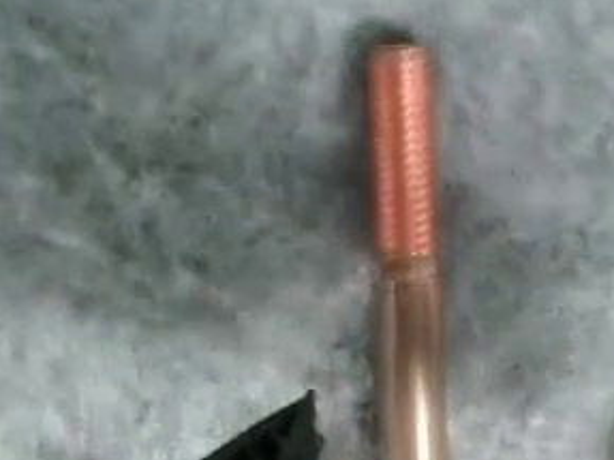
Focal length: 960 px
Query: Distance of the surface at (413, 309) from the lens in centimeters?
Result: Depth: 12.3 centimetres.
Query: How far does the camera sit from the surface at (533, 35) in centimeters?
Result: It's about 11.5 centimetres away.
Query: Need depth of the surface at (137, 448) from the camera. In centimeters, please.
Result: Looks like 13.8 centimetres.
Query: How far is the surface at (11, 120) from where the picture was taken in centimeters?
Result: Roughly 12.3 centimetres from the viewpoint.
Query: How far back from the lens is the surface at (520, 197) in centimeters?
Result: I'd estimate 12.1 centimetres.
